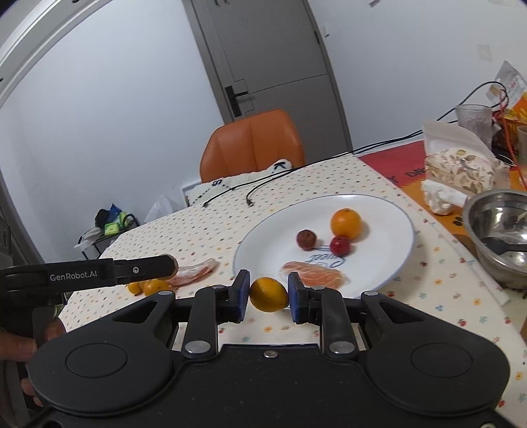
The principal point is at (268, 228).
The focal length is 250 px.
What is the camera-relative position of the peeled pomelo segment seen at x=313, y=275, in millimetres, with the axes x right, y down, z forward?
Answer: 42, 57, 235
